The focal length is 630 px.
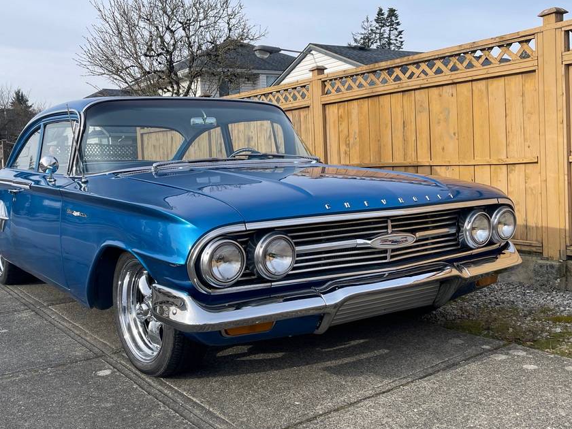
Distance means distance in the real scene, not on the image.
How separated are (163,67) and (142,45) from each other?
2.83 ft

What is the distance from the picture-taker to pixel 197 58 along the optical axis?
18.1m

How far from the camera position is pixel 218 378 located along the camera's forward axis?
337 centimetres

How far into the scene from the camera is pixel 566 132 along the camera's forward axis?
16.7 feet

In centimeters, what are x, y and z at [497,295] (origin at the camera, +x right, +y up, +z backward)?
(170, -65, -515)

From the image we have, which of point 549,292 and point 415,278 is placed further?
point 549,292

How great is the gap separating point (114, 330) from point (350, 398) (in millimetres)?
1944

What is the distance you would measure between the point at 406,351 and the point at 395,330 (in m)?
0.42

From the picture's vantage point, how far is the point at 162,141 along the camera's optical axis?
4.12m

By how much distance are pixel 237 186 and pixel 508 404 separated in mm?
1641

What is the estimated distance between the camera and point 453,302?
16.3ft

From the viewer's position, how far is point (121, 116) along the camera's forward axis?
159 inches

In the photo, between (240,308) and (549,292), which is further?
(549,292)

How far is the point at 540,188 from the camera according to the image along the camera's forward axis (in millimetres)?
5327

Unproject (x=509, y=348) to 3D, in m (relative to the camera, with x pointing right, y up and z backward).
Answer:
(1.31, -0.78, -3.76)

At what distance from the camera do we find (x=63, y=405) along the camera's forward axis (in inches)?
121

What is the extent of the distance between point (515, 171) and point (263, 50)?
35.9 feet

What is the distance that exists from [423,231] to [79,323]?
2576 mm

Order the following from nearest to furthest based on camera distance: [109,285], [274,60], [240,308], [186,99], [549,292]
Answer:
[240,308] < [109,285] < [186,99] < [549,292] < [274,60]

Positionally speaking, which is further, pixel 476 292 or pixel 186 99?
pixel 476 292

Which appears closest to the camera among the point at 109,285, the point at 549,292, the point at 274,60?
the point at 109,285

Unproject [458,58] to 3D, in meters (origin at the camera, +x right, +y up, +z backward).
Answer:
(1.66, 1.50, -6.12)

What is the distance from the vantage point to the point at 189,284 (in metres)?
2.78
